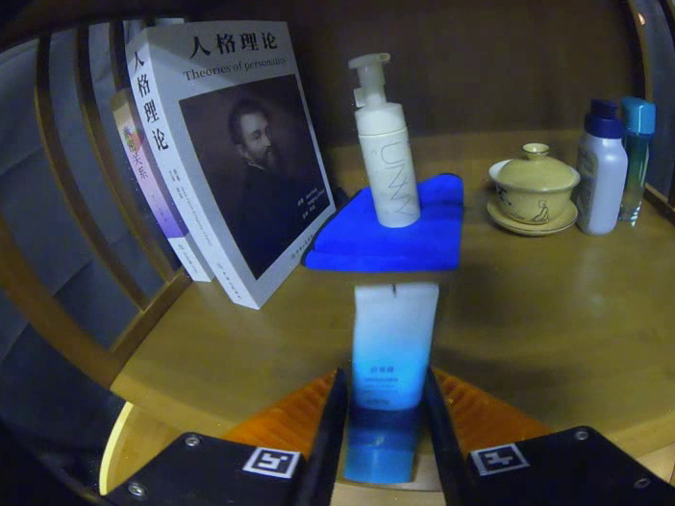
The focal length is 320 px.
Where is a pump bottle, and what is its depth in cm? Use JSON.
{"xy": [387, 153], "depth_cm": 25.5}
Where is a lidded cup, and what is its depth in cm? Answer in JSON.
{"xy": [535, 185], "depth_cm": 23.1}
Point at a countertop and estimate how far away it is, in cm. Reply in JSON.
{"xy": [574, 336], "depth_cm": 16.8}
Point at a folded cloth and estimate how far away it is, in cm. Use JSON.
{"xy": [419, 244], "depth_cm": 25.7}
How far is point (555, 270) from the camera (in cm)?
22.4
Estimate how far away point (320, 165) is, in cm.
32.2
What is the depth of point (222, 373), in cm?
18.8
